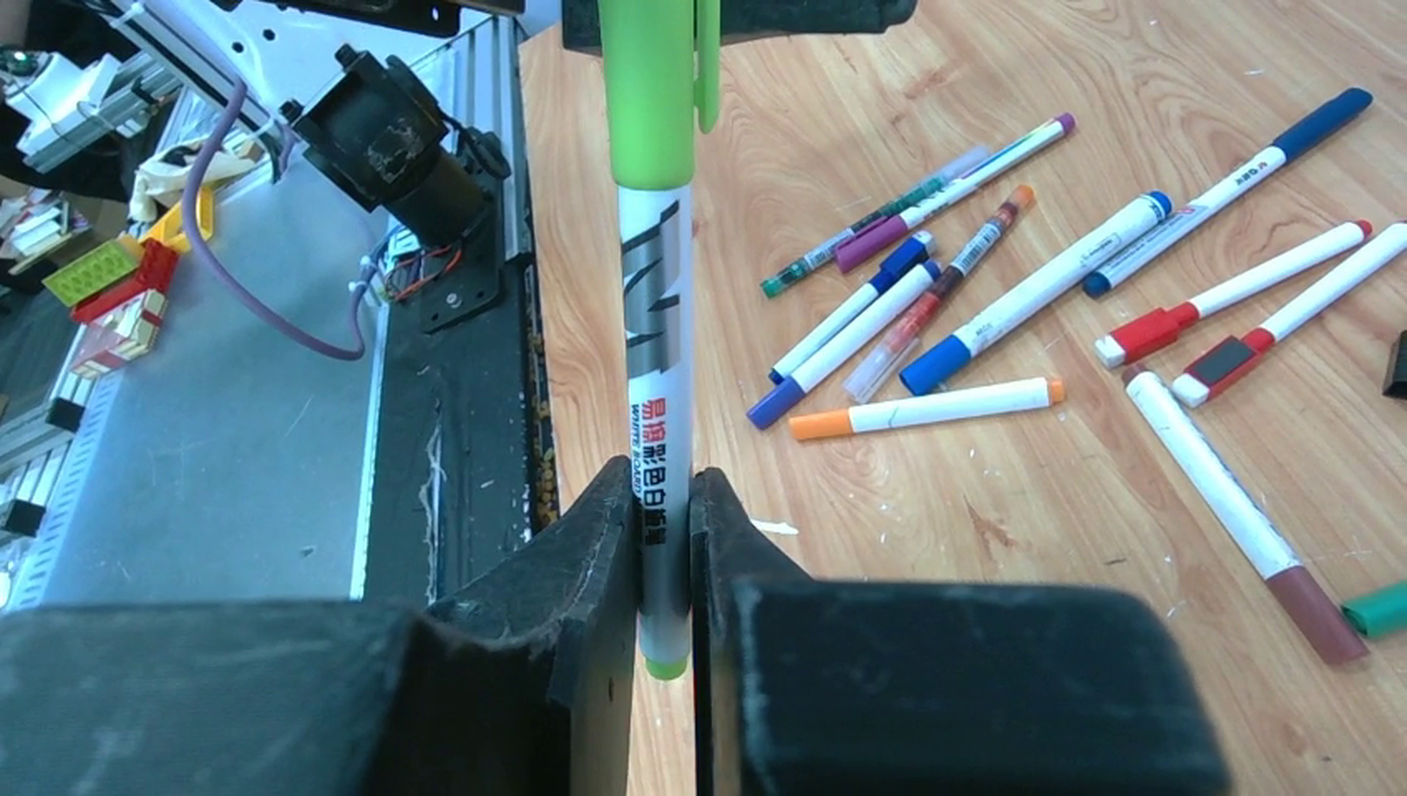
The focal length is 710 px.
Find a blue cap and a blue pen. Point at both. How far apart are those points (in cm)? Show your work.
Blue cap: at (944, 357), depth ≈ 32.7 cm
Blue pen: at (1346, 106), depth ≈ 30.8 cm
Difference across the image ≈ 20.1 cm
Depth difference = 32.7 - 30.8 = 1.9 cm
Straight-line distance = √(difference across the image² + depth difference²) = √(20.1² + 1.9²) = 20.2 cm
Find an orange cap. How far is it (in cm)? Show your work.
Position in the image: (828, 423)
Edge pixels: (791, 428), (850, 421)
Span in the image = √((850 - 791)² + (428 - 421)²) = 59 px
Physical span ≈ 2.9 cm
Distance from the camera = focal length · physical span / span in the image = 710 · 2.9 / 59 = 34.9 cm
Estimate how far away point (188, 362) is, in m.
0.655
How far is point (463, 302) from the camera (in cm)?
50.9
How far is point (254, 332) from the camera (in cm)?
62.9
